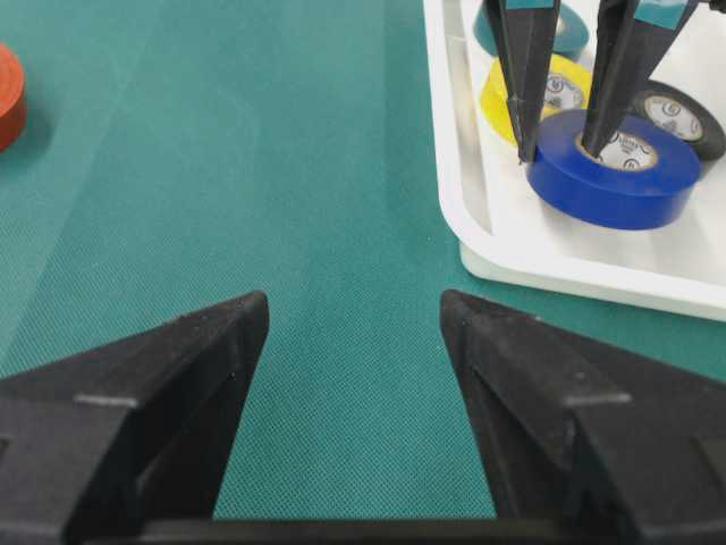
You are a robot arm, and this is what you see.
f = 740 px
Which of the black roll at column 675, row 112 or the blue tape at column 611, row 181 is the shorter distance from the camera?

I'd say the blue tape.

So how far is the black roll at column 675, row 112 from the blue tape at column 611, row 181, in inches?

~4.2 inches

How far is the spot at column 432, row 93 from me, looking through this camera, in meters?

It's about 0.342 meters away.

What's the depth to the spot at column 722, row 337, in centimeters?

The depth is 31.3 centimeters.

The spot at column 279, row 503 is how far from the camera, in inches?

Somewhere near 9.4 inches.

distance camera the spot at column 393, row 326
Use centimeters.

Estimated at 29.0 centimeters.

